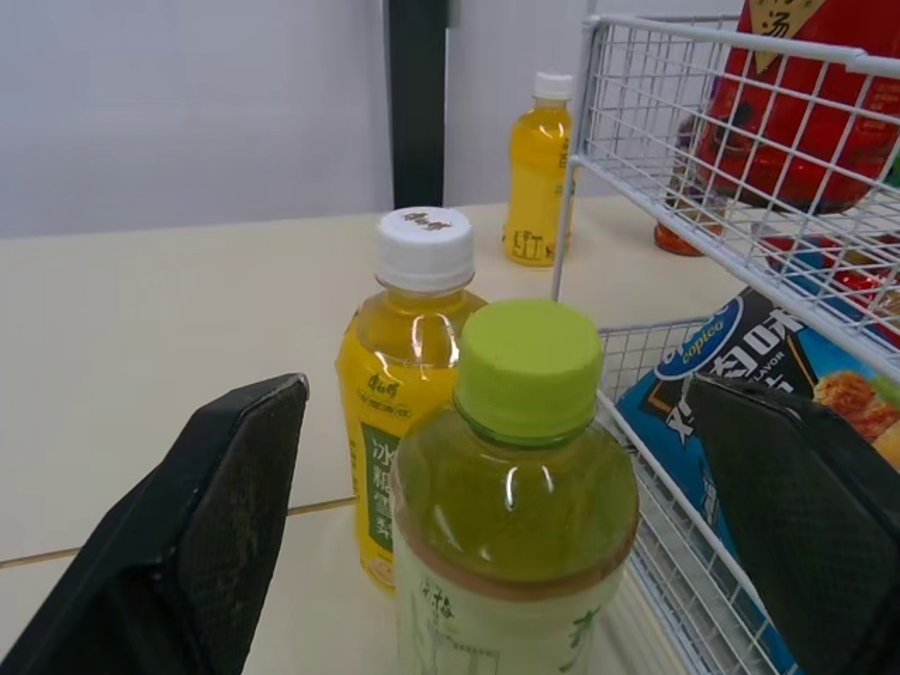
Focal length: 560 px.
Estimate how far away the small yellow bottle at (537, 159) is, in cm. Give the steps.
Physical size ~ 15.6 cm
Opposite edges: (523, 264), (549, 75)
Size in the image = sqrt((549 - 523)**2 + (264 - 75)**2) = 191 px
Distance from the camera = focal length * physical size / size in the image = 560 * 15.6 / 191 = 45.7 cm
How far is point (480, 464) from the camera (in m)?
0.118
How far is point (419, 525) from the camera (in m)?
0.123
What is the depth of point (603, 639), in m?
0.220
